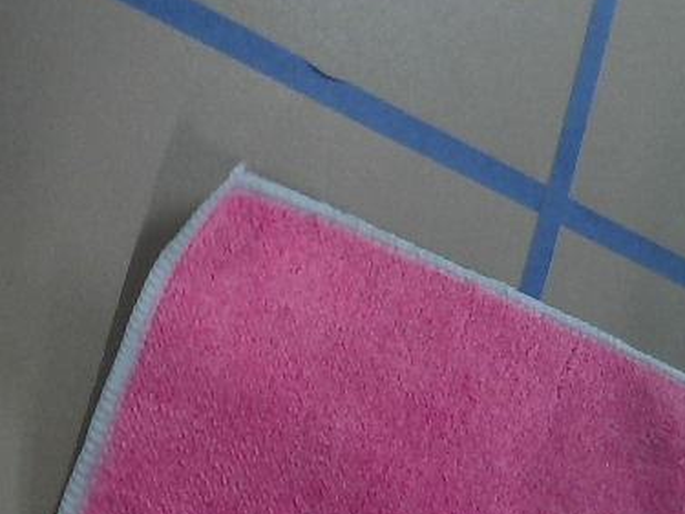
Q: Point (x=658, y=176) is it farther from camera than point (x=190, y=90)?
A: Yes.
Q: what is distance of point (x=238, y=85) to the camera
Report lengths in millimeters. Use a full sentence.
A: Measured from the camera, point (x=238, y=85) is 245 mm away.
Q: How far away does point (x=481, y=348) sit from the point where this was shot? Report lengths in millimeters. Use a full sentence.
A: Relative to the camera, point (x=481, y=348) sits at a depth of 283 mm.
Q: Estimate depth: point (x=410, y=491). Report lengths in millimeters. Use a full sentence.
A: The distance from the camera to point (x=410, y=491) is 267 mm.
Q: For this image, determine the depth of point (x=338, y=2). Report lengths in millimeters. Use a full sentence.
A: Point (x=338, y=2) appears at a camera distance of 262 mm.
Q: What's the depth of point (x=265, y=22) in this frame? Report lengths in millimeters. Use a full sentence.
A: From the viewpoint of this photo, point (x=265, y=22) is 250 mm away.
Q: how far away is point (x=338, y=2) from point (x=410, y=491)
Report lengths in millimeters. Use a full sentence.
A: From point (x=410, y=491) to point (x=338, y=2) it is 152 mm.
